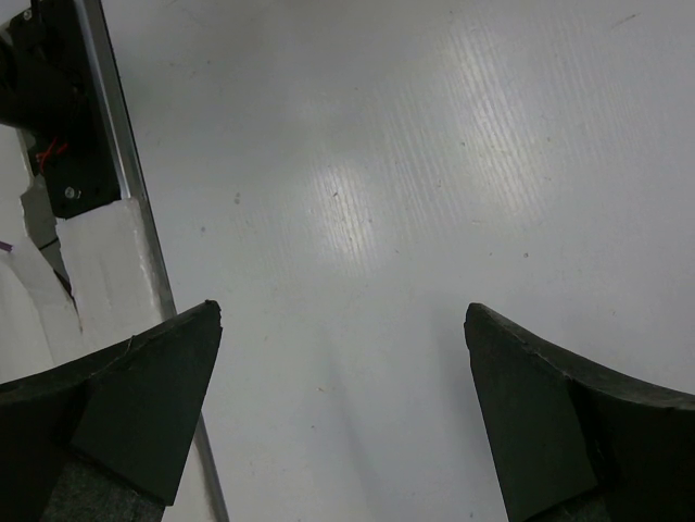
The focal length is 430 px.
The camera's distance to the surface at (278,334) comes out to 33.5 centimetres.
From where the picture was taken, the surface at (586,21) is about 27.4 centimetres away.
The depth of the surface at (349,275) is 31.9 centimetres.
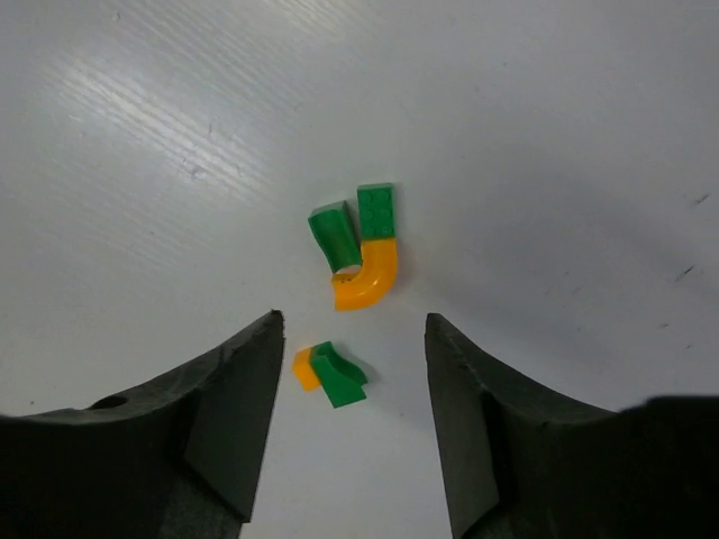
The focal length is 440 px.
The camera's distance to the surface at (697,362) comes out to 23.1 centimetres.
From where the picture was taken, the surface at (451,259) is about 21.7 centimetres away.
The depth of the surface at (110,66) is 19.2 centimetres.
